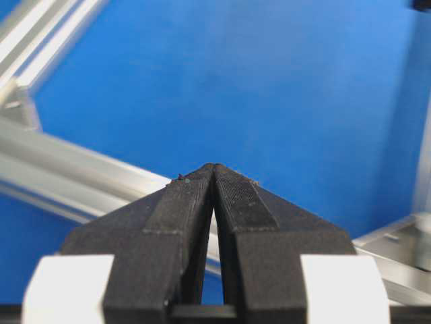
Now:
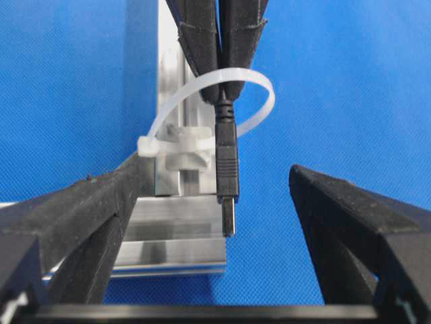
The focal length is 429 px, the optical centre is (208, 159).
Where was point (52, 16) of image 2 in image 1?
[327, 78]
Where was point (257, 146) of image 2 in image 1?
out of view
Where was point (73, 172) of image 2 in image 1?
[324, 217]
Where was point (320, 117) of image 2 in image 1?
out of view
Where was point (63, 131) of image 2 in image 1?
[321, 179]
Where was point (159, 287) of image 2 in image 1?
out of view
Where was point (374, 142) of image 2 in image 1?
out of view
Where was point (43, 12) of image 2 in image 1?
[320, 72]
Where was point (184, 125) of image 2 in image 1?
out of view
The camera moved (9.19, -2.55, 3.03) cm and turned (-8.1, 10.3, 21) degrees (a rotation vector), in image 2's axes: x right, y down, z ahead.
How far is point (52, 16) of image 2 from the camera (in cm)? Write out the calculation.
Match in image 1: (327, 78)
Lens distortion: small
With the camera's turn undone = (327, 78) rotated by (8.1, -10.3, -21) degrees = (204, -7)
Shift in x = 204 - 52 = 152 px
Pixels from centre = 204 - 208 = -4 px
Depth = (focal length * move right - pixels from centre * move ahead) / shift = (429 * 9.19 - (-4) * 3.03) / 152 = (3942.51 - (-12.12)) / 152 = 3954.63 / 152 = 26.0 cm
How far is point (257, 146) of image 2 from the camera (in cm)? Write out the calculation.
Match in image 1: out of view, so can't triangulate
Depth by eye ≈ 22.7 cm
